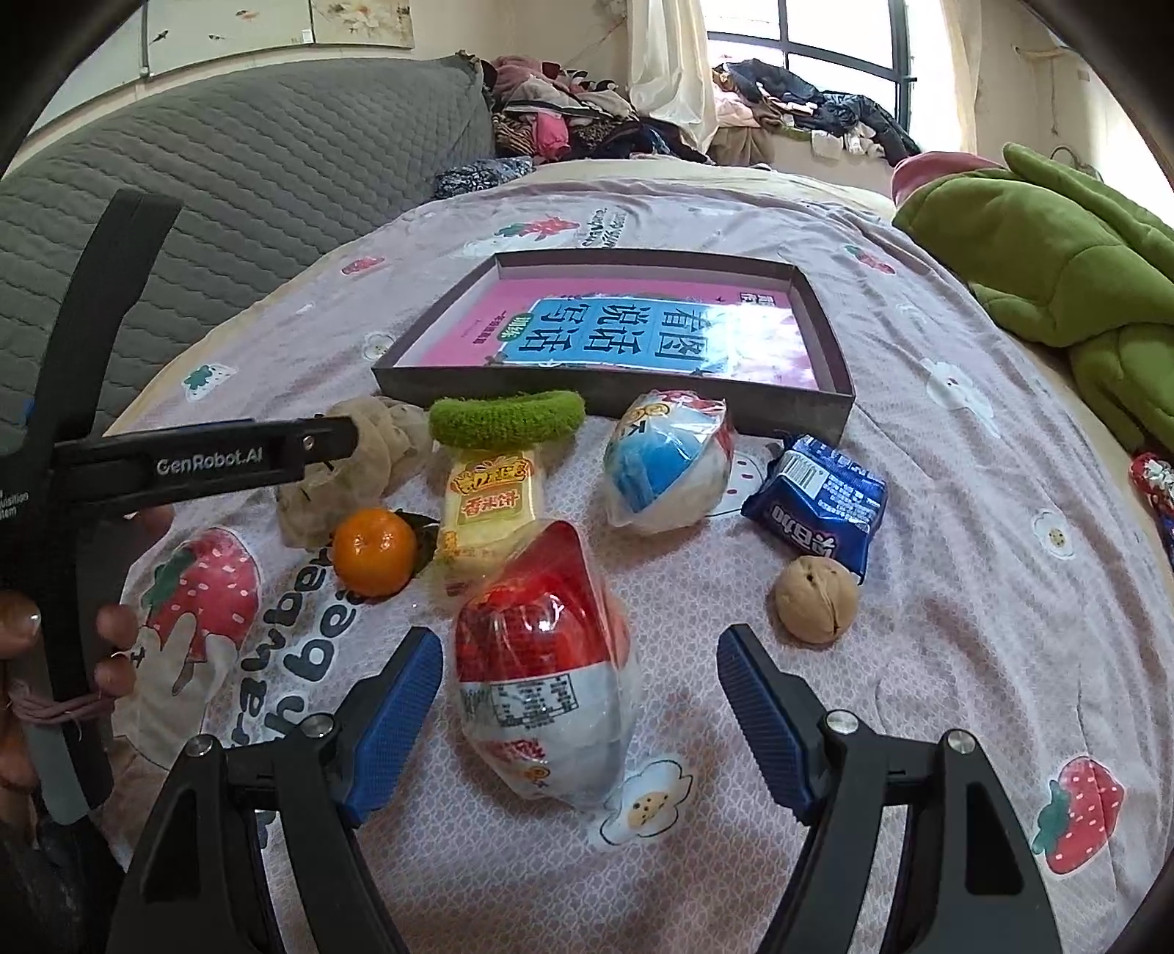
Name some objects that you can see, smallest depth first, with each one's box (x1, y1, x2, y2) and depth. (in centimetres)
- blue snack packet: [741, 436, 887, 581], 16.8 cm
- orange tangerine: [333, 508, 418, 598], 16.9 cm
- yellow packaged snack: [438, 450, 544, 576], 17.5 cm
- green fuzzy object: [429, 390, 586, 451], 19.3 cm
- beige crumpled plastic bag: [277, 396, 432, 549], 21.2 cm

